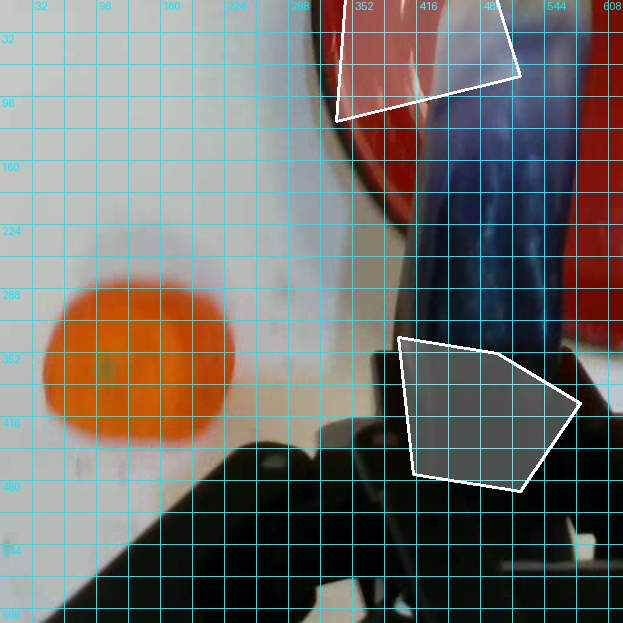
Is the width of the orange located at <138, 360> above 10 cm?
no
